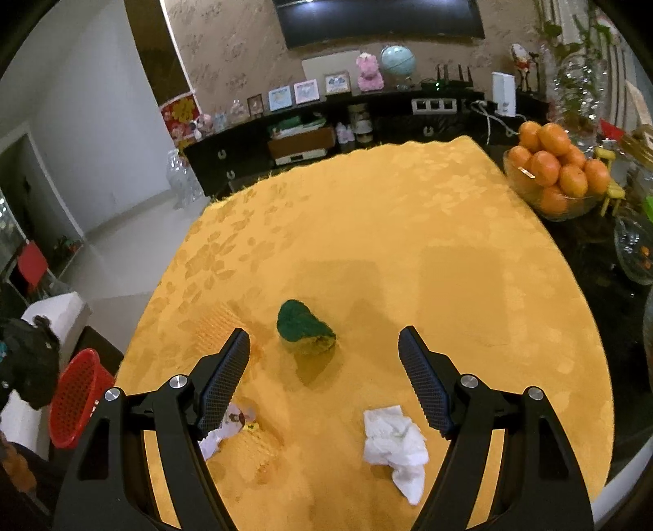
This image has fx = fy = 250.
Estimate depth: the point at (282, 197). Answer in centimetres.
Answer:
Maybe 45.4cm.
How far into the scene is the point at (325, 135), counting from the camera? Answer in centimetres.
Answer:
That's 121.8cm.
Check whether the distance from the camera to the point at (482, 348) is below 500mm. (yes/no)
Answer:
Yes.
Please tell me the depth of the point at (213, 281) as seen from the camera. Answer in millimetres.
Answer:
Roughly 328mm from the viewpoint.
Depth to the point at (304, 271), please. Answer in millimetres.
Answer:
Somewhere near 303mm.
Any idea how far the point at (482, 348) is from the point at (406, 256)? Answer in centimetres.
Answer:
The distance is about 13.7cm.
